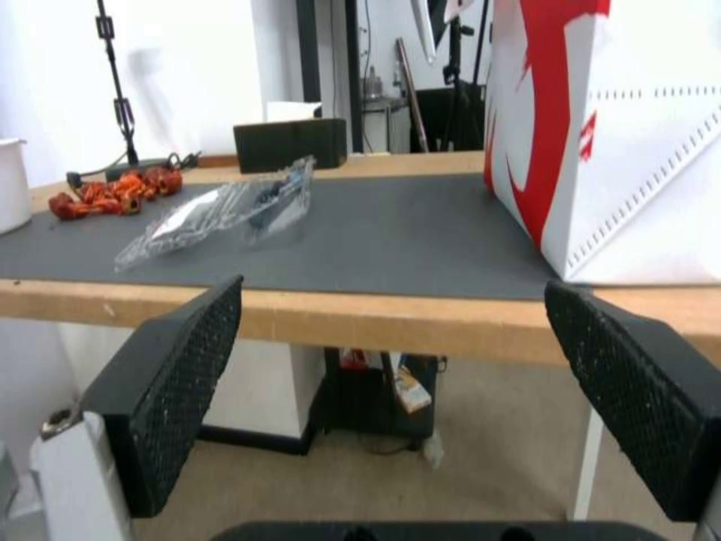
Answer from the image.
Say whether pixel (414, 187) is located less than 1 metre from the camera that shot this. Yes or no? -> Yes.
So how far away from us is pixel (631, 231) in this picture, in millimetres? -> I'd say 226 millimetres.
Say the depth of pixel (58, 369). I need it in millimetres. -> 1325 millimetres.
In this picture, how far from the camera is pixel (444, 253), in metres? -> I'd estimate 0.324 metres.
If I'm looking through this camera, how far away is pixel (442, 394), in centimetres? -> About 139.8 centimetres from the camera.
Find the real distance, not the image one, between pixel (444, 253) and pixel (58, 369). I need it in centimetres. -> Best guess: 157.1 centimetres.
